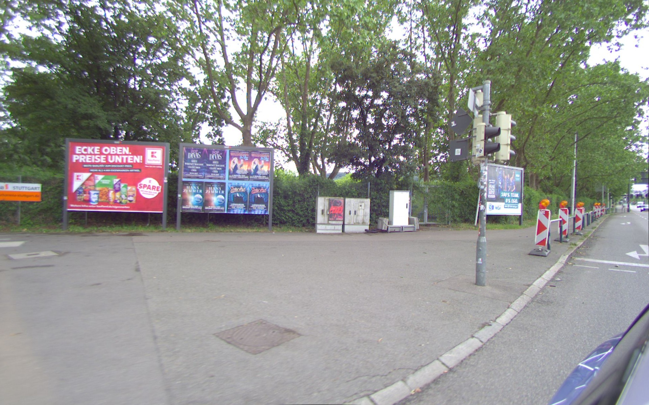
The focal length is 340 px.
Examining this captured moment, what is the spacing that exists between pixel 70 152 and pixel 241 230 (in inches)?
284

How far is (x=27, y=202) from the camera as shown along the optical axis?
13978 mm

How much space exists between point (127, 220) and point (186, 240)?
6.02 meters

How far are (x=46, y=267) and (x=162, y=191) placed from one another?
7278 mm

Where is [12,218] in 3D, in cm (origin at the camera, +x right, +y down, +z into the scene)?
(-1275, 79, 1389)

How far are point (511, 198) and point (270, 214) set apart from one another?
14024 mm

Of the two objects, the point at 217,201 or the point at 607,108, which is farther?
the point at 607,108

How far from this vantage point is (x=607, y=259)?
30.7 feet

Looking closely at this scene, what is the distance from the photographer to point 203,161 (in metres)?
13.8

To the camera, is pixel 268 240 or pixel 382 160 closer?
pixel 268 240

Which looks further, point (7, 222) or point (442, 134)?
point (442, 134)

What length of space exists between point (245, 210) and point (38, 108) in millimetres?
19653

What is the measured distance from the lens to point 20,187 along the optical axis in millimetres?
13855

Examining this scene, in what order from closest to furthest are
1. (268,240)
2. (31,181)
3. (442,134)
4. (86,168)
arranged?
(268,240), (86,168), (31,181), (442,134)

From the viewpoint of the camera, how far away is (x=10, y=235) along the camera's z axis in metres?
11.7

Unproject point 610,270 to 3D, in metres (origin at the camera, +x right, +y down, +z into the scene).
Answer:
(6.72, 1.59, 7.76)

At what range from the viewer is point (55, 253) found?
810 centimetres

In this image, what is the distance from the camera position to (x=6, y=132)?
128 ft

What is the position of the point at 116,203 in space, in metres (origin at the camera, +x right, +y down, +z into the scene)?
(-8.08, 0.20, 13.30)

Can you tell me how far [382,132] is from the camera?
1586cm

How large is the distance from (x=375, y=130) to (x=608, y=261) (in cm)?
1020

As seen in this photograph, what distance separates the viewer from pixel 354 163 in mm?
17080

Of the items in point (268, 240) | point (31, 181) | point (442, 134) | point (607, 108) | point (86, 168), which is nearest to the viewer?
point (268, 240)
